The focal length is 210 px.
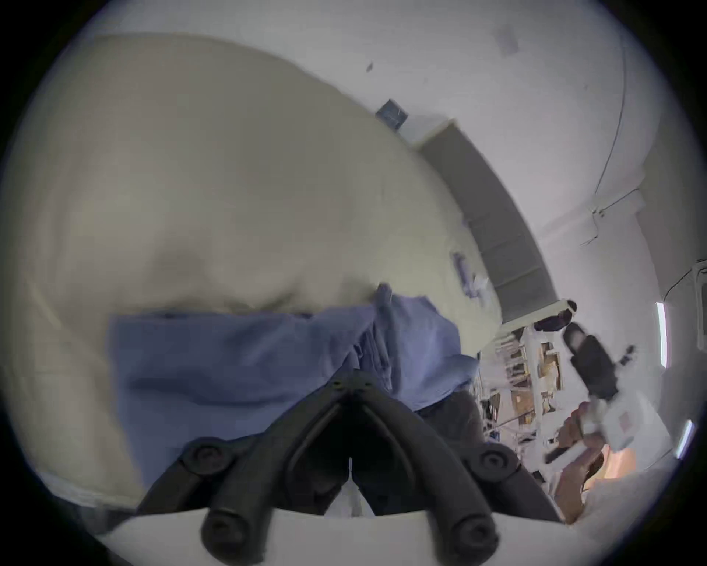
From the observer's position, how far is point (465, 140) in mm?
887

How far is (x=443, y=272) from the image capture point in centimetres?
49.8

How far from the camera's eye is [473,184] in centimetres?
86.4

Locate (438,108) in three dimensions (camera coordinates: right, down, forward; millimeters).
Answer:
(504, -1053, 895)

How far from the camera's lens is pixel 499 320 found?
73.2 cm

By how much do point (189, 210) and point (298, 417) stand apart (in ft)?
0.596

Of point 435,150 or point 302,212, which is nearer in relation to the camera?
point 302,212

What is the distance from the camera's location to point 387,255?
1.077 ft

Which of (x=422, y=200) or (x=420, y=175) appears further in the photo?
(x=420, y=175)

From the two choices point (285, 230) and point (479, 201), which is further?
point (479, 201)

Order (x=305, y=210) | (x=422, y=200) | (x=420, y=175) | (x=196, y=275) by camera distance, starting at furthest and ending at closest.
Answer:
(x=420, y=175) → (x=422, y=200) → (x=305, y=210) → (x=196, y=275)

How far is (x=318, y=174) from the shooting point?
0.285 meters

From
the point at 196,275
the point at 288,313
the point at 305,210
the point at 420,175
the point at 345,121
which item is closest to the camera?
the point at 196,275

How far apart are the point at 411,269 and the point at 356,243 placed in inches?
5.49

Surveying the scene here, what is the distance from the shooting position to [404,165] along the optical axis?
652mm

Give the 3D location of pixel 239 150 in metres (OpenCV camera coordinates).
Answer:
(-0.138, -0.162, 0.195)

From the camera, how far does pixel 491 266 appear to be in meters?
0.799

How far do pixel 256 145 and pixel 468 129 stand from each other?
1539 millimetres

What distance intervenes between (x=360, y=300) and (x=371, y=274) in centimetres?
4.8

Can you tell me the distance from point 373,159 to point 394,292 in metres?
0.370

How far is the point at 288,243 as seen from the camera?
0.670 ft

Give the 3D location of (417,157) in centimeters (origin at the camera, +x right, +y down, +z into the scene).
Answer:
(33.0, -65.4, 92.4)

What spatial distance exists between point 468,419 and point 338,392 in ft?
1.189
